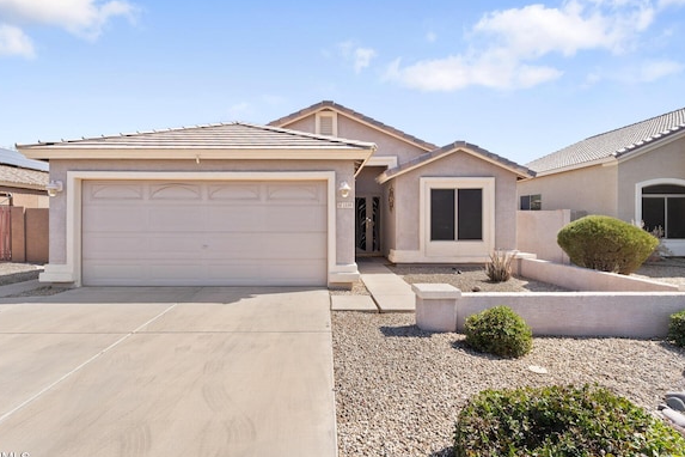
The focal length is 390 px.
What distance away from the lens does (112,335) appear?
5.96 metres

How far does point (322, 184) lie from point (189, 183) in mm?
3315

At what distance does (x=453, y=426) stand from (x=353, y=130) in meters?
14.6

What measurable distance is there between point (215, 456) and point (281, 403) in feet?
3.05

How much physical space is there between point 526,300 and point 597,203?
42.3ft

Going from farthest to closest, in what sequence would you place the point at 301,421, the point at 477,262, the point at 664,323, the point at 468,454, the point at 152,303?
the point at 477,262
the point at 152,303
the point at 664,323
the point at 301,421
the point at 468,454

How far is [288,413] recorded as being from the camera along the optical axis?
12.5 ft

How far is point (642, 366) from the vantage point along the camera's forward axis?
17.3 ft

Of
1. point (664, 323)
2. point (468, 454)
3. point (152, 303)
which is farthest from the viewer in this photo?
point (152, 303)

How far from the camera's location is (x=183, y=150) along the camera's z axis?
9.32 meters

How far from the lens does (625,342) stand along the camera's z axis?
20.2ft

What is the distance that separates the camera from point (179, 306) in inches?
301

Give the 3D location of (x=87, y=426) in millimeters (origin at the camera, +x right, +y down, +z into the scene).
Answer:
(-2316, 1797, 3517)

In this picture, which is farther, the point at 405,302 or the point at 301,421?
the point at 405,302

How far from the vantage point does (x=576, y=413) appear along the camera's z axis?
113 inches

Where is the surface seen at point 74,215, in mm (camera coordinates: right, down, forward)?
(-6493, -306, 9323)

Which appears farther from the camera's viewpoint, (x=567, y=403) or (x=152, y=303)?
(x=152, y=303)

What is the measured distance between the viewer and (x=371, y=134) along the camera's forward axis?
17.0 meters

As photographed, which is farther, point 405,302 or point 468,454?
point 405,302

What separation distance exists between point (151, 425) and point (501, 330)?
436cm

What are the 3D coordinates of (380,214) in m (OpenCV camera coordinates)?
(1.64, -0.60, 17.23)

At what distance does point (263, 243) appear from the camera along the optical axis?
32.1ft

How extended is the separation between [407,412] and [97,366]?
379cm
